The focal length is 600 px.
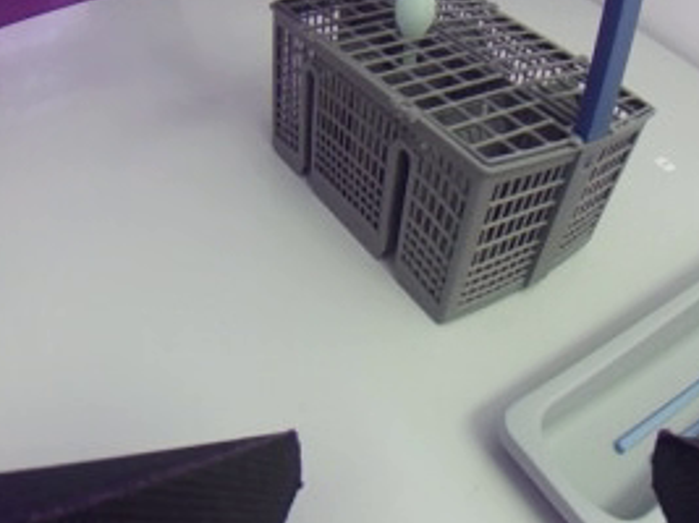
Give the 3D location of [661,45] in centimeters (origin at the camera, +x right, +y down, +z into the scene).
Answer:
(41.1, -30.7, 69.9)

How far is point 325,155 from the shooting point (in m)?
0.382

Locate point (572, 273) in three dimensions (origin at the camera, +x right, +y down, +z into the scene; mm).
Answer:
(149, 7, 381)

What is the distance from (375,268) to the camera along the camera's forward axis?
375 millimetres

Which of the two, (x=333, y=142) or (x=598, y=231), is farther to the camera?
(x=598, y=231)

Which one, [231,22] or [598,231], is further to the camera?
[231,22]

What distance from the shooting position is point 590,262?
389mm

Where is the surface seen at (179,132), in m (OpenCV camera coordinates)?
(-0.143, -0.106, 0.471)

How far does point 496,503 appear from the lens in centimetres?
26.8

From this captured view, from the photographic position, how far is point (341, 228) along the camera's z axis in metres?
0.398

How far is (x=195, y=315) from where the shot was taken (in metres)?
0.344

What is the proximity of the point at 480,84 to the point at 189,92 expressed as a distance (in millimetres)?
306

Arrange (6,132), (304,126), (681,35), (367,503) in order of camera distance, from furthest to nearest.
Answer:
(681,35)
(6,132)
(304,126)
(367,503)

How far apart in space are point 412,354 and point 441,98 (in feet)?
0.463

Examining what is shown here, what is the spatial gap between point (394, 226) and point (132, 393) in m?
0.179

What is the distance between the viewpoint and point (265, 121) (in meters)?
0.484

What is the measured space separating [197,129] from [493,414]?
0.326m

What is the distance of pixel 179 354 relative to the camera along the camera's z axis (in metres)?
0.324

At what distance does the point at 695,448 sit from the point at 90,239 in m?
0.384

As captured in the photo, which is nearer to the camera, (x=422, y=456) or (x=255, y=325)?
(x=422, y=456)

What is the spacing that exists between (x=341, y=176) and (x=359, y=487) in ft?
0.625

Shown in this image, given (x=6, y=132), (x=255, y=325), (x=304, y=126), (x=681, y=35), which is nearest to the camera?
(x=255, y=325)

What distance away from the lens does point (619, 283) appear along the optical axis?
377mm
